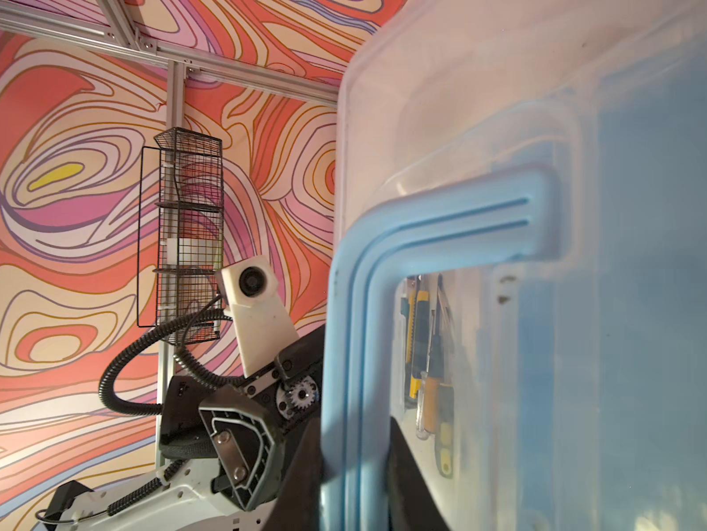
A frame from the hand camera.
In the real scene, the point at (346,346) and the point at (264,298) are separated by 16.5 cm, point to point.
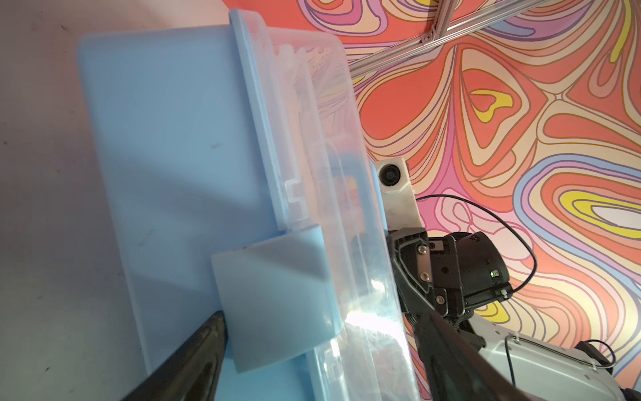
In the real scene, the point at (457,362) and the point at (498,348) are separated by 30.0 cm, point to point.
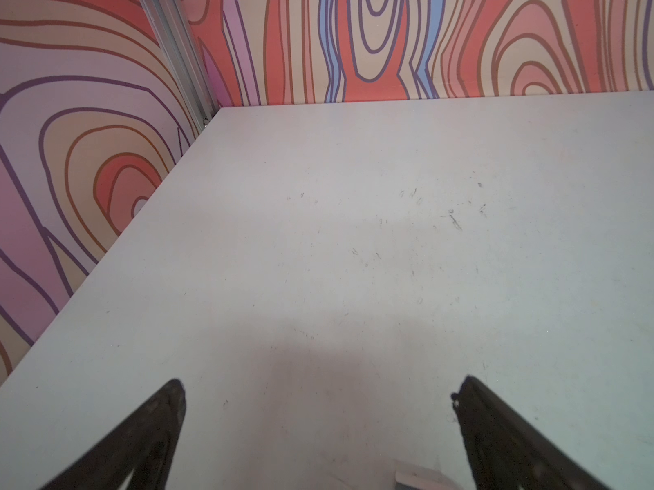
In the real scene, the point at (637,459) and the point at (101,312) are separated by 33.1 cm, point to point.
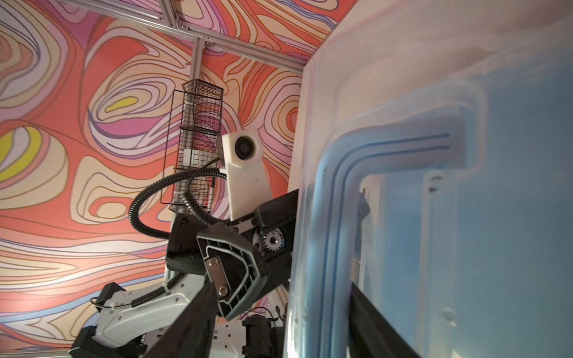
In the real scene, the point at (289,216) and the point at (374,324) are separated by 13.5 cm, point to point.
